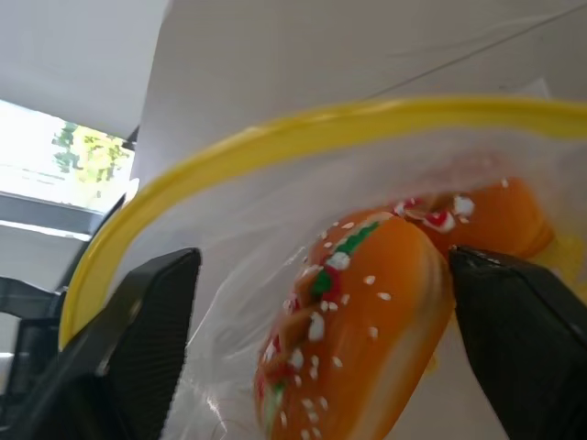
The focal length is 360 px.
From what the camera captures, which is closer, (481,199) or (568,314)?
(568,314)

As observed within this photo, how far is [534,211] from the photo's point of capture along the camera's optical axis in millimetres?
100

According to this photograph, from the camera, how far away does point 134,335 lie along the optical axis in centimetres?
6.3

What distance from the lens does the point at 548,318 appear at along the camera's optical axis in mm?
62

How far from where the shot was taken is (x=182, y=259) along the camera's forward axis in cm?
8.9

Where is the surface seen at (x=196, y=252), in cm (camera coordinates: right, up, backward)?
(-2.5, -0.9, -10.0)

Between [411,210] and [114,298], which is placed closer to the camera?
[114,298]

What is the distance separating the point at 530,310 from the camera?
2.55 inches

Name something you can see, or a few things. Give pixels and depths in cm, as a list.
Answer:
- orange snack (353, 321): 8.2 cm

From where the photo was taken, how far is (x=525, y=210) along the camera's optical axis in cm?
10.0

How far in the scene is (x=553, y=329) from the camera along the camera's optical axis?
60 millimetres

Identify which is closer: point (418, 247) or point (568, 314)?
point (568, 314)

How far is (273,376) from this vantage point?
0.10 m

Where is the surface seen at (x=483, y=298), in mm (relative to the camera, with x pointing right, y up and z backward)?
(43, -17, -80)

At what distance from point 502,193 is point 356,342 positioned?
0.06 metres

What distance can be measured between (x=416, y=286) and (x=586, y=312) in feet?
0.10
